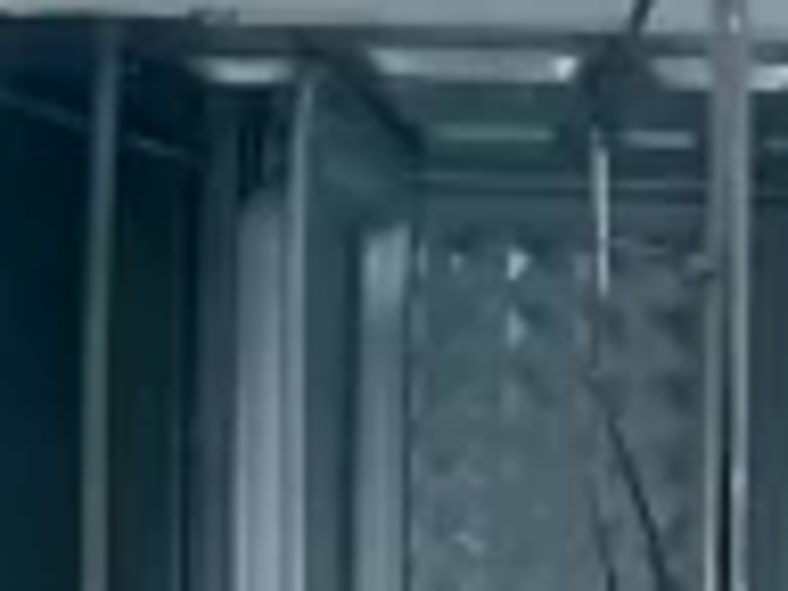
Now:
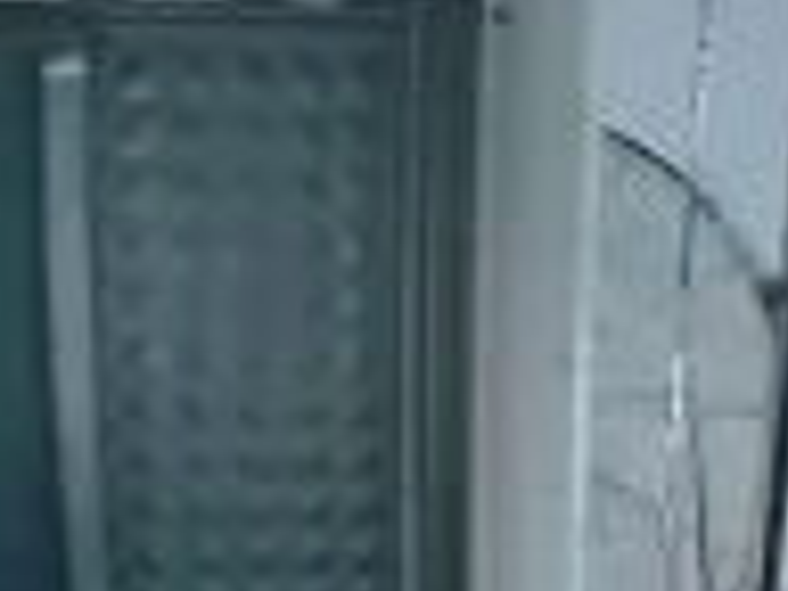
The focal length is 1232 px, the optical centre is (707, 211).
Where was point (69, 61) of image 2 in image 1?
[390, 237]
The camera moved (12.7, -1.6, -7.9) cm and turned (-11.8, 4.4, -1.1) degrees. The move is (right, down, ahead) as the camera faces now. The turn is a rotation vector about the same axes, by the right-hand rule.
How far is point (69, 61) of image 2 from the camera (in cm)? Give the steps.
In image 1: (390, 237)
Lens distortion: too large to triangulate
Depth ≈ 48.4 cm
